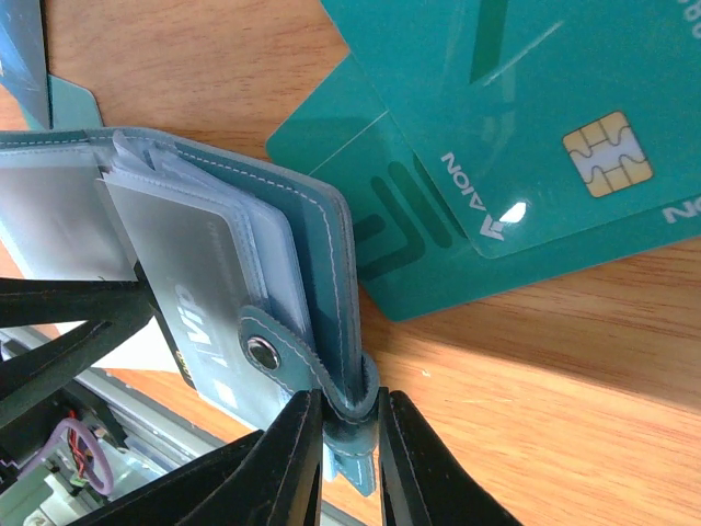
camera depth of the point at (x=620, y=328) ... 7.6 cm
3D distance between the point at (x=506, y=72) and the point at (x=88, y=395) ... 42.6 cm
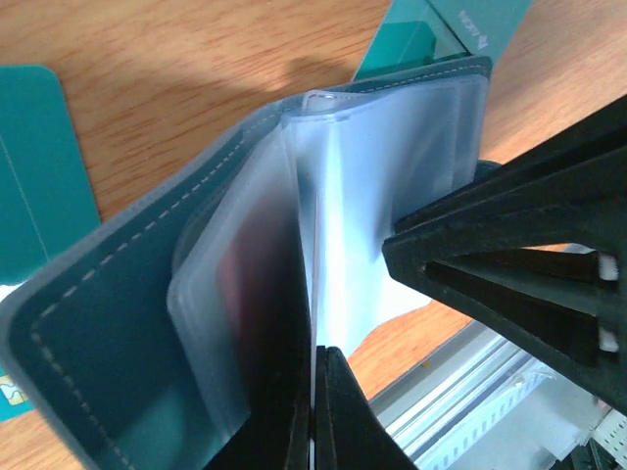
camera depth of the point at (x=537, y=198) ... 8.7 cm
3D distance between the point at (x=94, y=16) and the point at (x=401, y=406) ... 24.0 cm
